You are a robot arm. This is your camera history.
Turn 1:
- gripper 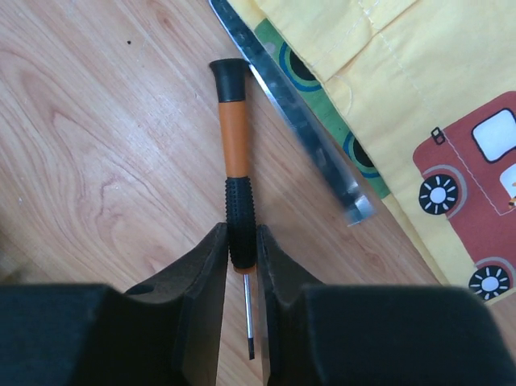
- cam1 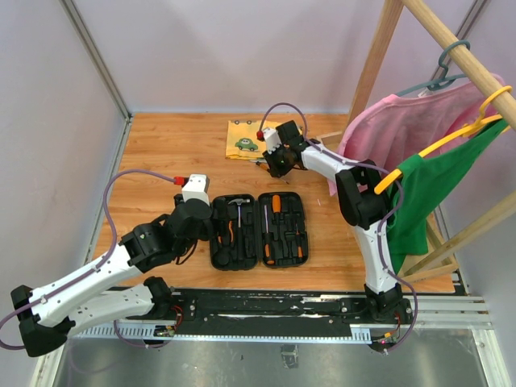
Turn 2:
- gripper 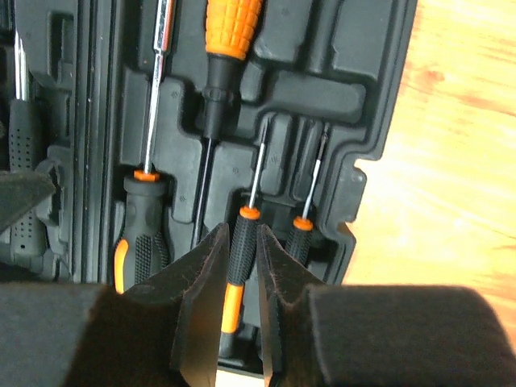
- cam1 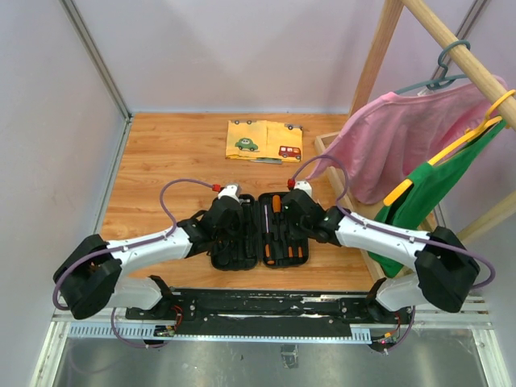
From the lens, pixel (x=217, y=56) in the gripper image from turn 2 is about 154 millimeters away.
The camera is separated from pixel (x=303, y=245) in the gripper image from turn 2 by 173 millimeters.
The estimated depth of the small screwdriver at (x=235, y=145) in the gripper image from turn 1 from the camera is 133 millimeters.
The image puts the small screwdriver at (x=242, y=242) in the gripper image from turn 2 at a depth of 176 millimeters.
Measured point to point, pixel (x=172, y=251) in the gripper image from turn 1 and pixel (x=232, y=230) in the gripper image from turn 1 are 38 millimeters apart.
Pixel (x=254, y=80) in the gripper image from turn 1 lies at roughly 137 millimeters from the camera.
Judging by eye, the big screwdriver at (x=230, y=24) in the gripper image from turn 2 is 147 millimeters from the camera.
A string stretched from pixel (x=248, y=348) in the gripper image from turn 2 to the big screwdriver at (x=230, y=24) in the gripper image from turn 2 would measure 189 millimeters.
